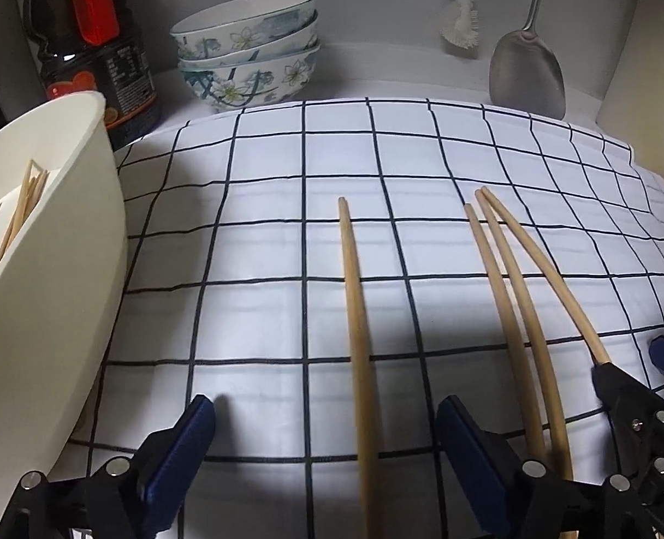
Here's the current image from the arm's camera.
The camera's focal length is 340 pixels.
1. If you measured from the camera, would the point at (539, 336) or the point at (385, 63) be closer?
the point at (539, 336)
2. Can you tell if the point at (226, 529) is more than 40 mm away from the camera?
yes
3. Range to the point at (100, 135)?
108 mm
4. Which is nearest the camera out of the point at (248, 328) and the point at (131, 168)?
the point at (248, 328)
